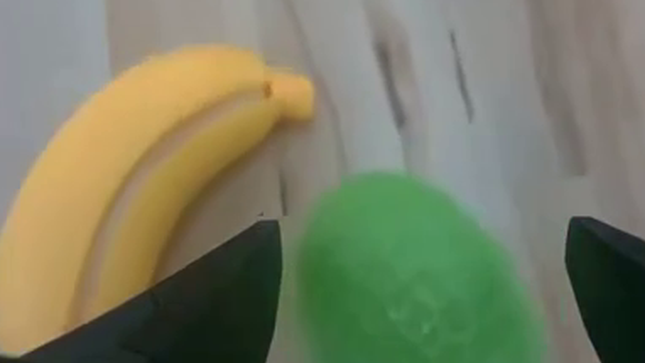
Is the banana at (135, 218) located at the right of the gripper, in this picture? Return a boolean.
Answer: False
How far away is the lime-green fruit at (414, 303) from the hand's fingertips (centimeters)? Tell me briefly.
Answer: I estimate 2.3 centimetres.
Depth of the banana at (135, 218) from the viewer (centimeters)? Tell me briefly.
Answer: It's about 12.3 centimetres away.
